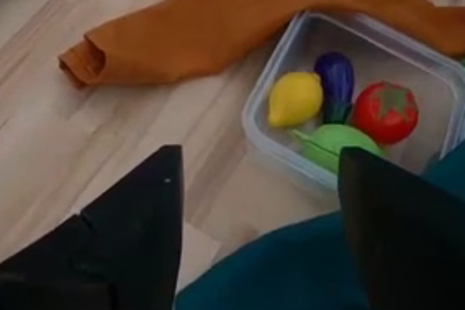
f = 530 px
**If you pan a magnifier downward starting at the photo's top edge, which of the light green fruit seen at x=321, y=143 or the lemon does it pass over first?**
the lemon

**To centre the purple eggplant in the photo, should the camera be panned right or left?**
right

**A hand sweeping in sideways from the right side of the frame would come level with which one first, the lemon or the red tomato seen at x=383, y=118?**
the red tomato

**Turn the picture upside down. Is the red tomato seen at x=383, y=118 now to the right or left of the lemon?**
left

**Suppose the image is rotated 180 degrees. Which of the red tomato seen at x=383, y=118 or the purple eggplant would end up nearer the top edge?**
the red tomato

